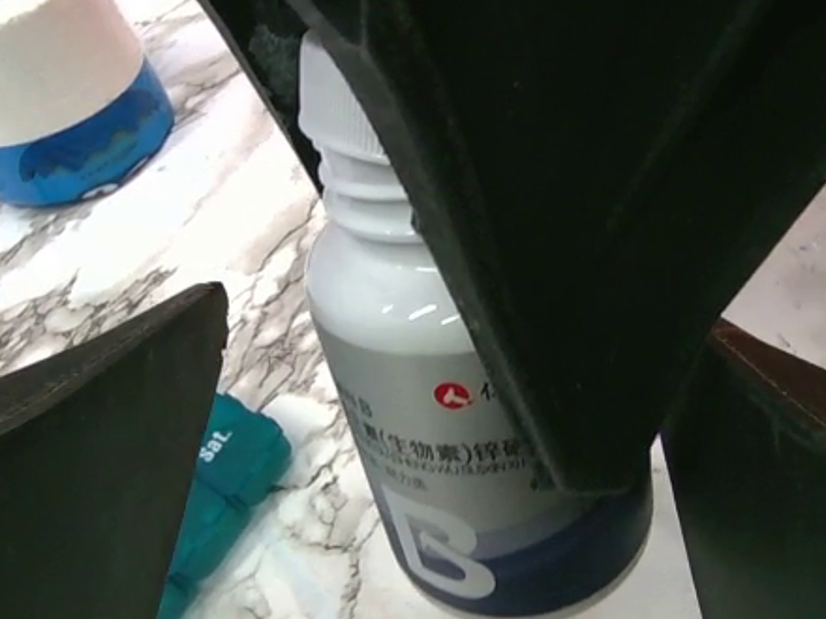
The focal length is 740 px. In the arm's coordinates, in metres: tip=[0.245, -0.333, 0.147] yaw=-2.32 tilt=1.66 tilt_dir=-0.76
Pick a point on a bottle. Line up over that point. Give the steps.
Bottle: pixel (504, 548)
Going straight down, the gripper lands at: (521, 546)
Gap right in the image ≈ 0.014 m (measured in the arm's xy plane; from this camera angle, the point appears left of the landing spot)
Gap up in the image ≈ -0.050 m
Image right, in the arm's axes = (cos(yaw), sin(yaw)) = (cos(-2.32), sin(-2.32)) = (-0.681, -0.732)
Image up, in the arm's axes = (-sin(yaw), cos(yaw)) = (0.732, -0.681)
Move = gap right · image right + gap up · image up = 0.014 · (-0.681, -0.732) + (-0.050) · (0.732, -0.681) = (-0.046, 0.024) m
Goal = tip + move = (0.245, -0.333) + (-0.046, 0.024) = (0.199, -0.309) m
Distance to move = √((-0.046)² + 0.024²) = 0.052 m
Lined up before moving (within 0.02 m)? 0.052 ≥ 0.02, so no
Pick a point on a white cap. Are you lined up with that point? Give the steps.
White cap: pixel (333, 120)
Going straight down, the gripper lands at: (521, 546)
Gap right in the image ≈ 0.002 m
Gap up in the image ≈ -0.017 m (measured in the arm's xy plane; from this camera angle, the point appears above the landing spot)
Image right, in the arm's axes = (cos(yaw), sin(yaw)) = (cos(-2.32), sin(-2.32)) = (-0.681, -0.732)
Image up, in the arm's axes = (-sin(yaw), cos(yaw)) = (0.732, -0.681)
Move = gap right · image right + gap up · image up = 0.002 · (-0.681, -0.732) + (-0.017) · (0.732, -0.681) = (-0.014, 0.010) m
Goal = tip + move = (0.245, -0.333) + (-0.014, 0.010) = (0.231, -0.323) m
Distance to move = √((-0.014)² + 0.010²) = 0.017 m
Lined up (within 0.02 m)? 0.017 < 0.02, so yes
